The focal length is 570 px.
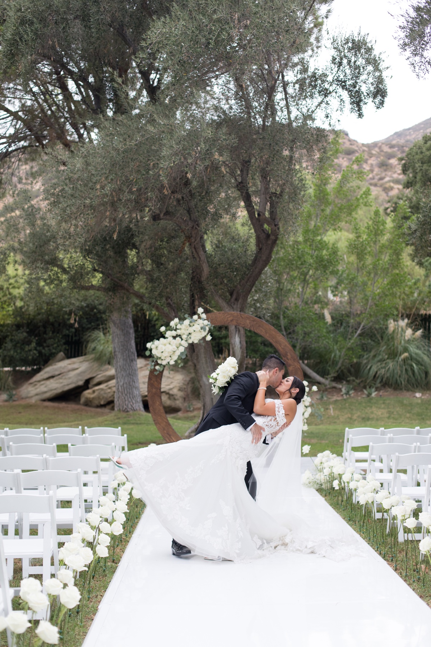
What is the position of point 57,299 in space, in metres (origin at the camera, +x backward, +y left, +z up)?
(-12.54, 3.50, 0.53)

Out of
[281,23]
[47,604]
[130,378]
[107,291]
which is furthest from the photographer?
[130,378]

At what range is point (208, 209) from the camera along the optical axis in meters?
10.0

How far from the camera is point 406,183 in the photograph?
17.5 metres

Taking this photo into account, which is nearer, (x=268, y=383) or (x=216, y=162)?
(x=268, y=383)

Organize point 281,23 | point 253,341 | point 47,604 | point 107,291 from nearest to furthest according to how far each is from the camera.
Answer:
point 47,604 < point 281,23 < point 107,291 < point 253,341

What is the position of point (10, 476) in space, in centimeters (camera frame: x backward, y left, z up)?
(-404, 146, -109)

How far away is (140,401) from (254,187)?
6.50 meters

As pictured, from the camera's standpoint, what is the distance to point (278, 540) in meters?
4.94

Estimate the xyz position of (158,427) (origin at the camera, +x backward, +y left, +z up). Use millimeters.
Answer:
(-8047, 807, -1472)

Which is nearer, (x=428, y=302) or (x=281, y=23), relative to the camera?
(x=281, y=23)

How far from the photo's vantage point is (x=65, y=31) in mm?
9469

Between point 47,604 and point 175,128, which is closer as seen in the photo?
point 47,604

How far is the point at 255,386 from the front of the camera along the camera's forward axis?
5.10 metres

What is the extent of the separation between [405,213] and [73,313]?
9183mm

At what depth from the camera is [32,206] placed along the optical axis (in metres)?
11.6

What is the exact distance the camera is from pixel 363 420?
13758 millimetres

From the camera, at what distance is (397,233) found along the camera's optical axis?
15516 millimetres

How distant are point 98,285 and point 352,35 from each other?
22.8 feet

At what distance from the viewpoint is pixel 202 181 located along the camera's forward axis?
9.55 meters

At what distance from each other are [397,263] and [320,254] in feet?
7.12

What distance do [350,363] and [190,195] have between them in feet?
29.9

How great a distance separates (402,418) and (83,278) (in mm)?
8087
